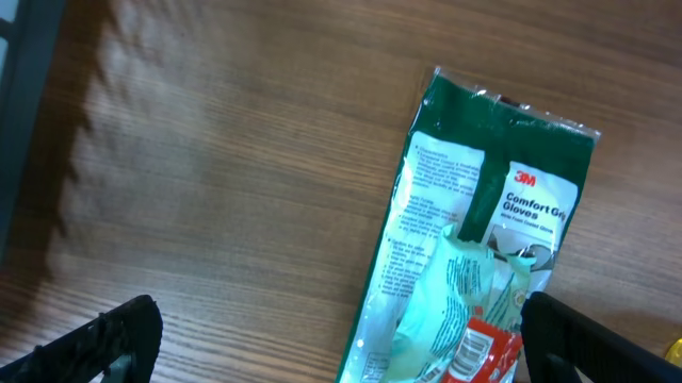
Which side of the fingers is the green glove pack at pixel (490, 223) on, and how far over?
Approximately 105 millimeters to the right.
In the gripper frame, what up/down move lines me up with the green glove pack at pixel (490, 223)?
Move the gripper 55 millimeters down.
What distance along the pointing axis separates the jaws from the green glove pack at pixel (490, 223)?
Looks like 138 millimeters.
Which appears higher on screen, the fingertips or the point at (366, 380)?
In the image, the fingertips appear higher than the point at (366, 380).
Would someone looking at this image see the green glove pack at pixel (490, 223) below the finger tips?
No.
